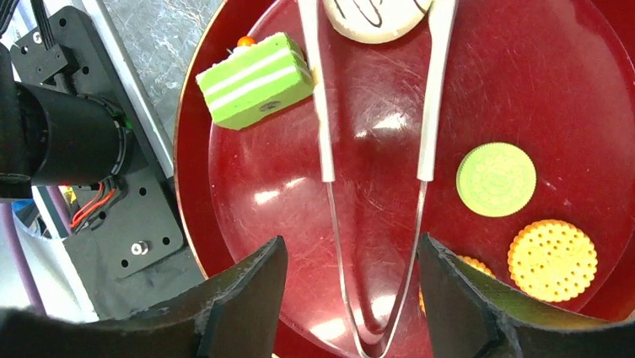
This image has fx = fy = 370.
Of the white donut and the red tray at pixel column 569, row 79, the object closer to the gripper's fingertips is the white donut.
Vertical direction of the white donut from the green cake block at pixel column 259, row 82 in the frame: up
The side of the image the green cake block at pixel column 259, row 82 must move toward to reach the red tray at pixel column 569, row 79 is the right.
